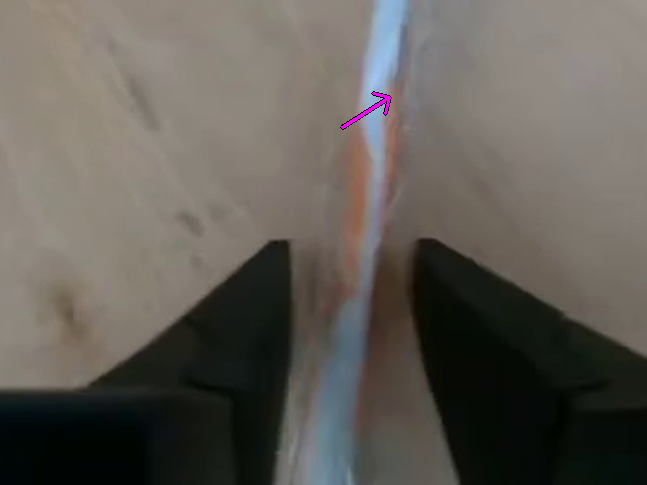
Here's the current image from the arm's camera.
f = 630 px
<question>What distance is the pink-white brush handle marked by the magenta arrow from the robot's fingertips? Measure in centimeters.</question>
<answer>around 3.0 centimeters</answer>
